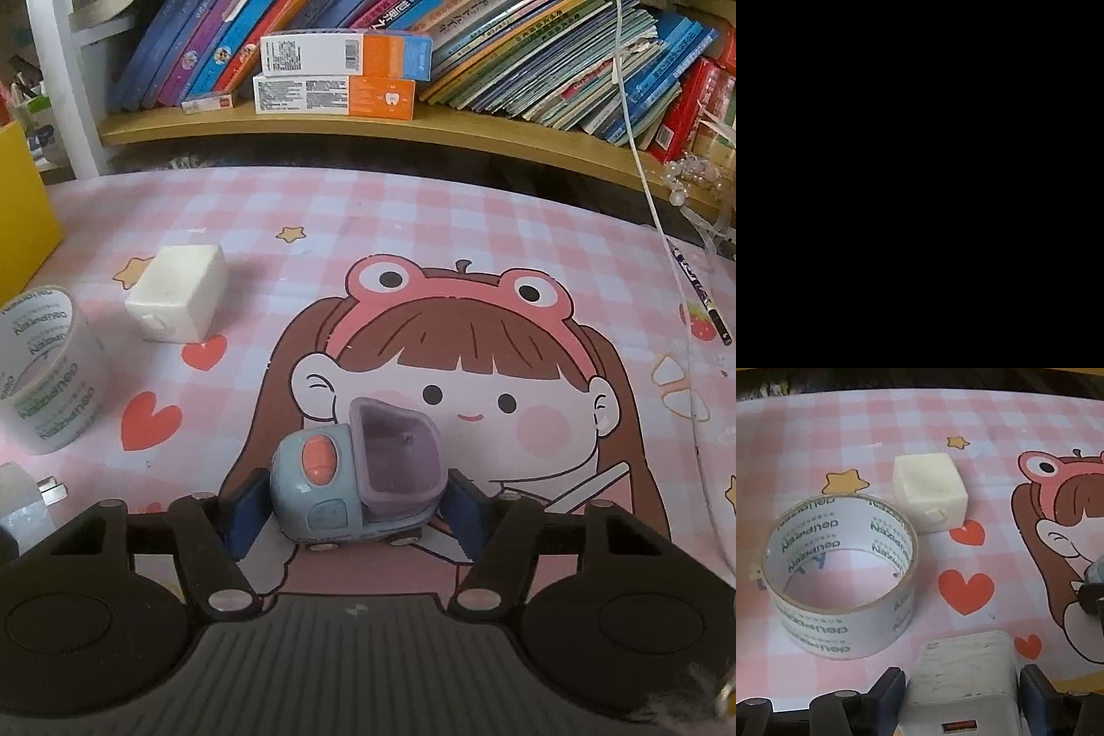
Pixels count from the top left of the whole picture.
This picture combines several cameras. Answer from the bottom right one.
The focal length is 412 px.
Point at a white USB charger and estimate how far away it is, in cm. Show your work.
Location: (959, 680)
Edges: (904, 700), (1016, 690)
Span in the image = √((1016 − 904)² + (700 − 690)²) = 112 px
True span ≈ 3.5 cm
Depth = focal length × true span / span in the image = 412 × 3.5 / 112 = 12.9 cm
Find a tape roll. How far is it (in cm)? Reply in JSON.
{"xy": [833, 631], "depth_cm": 18.4}
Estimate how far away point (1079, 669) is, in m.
0.227
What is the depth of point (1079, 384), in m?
0.600
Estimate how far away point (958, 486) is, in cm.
26.4
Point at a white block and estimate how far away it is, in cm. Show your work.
Location: (932, 492)
Edges: (893, 496), (966, 490)
Span in the image = √((966 − 893)² + (496 − 490)²) = 73 px
True span ≈ 4.8 cm
Depth = focal length × true span / span in the image = 412 × 4.8 / 73 = 27.1 cm
